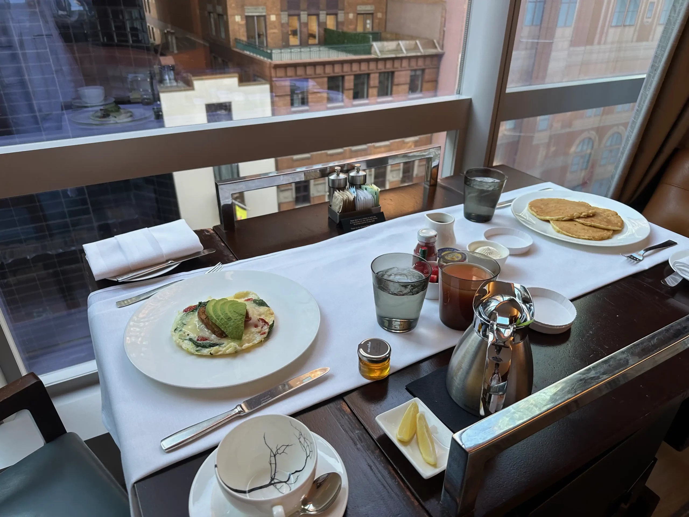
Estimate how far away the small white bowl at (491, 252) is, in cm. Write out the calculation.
Opposite edges: (469, 243), (505, 261)
Physical size parallel to the image plane ≈ 8.6 cm
Size in the image = √((505 - 469)² + (261 - 243)²) = 40 px
Focal length ≈ 470 px
Distance = focal length × physical size / size in the image = 470 × 8.6 / 40 = 101.0 cm
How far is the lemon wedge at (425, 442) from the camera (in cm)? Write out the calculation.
Opposite edges: (418, 412), (432, 465)
Physical size parallel to the image plane ≈ 6.7 cm
Size in the image = √((432 - 418)² + (465 - 412)²) = 55 px
Distance = focal length × physical size / size in the image = 470 × 6.7 / 55 = 57.3 cm
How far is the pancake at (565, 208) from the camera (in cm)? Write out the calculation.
Opposite edges: (528, 209), (594, 209)
Physical size parallel to the image plane ≈ 16.4 cm
Size in the image = 594 - 528 = 66 px
Distance = focal length × physical size / size in the image = 470 × 16.4 / 66 = 116.8 cm
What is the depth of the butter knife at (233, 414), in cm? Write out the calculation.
Opposite edges: (161, 447), (329, 369)
Physical size parallel to the image plane ≈ 24.6 cm
Size in the image = √((329 - 161)² + (447 - 369)²) = 185 px
Distance = focal length × physical size / size in the image = 470 × 24.6 / 185 = 62.5 cm
